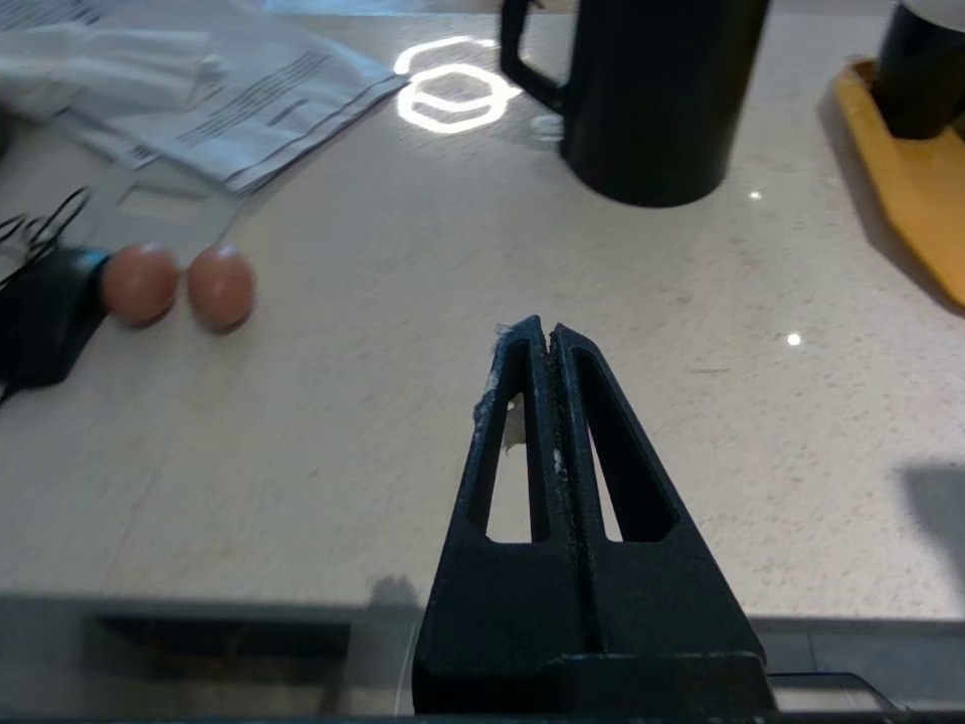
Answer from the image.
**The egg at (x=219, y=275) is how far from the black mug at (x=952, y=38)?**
around 54.5 cm

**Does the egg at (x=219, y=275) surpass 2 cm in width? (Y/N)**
Y

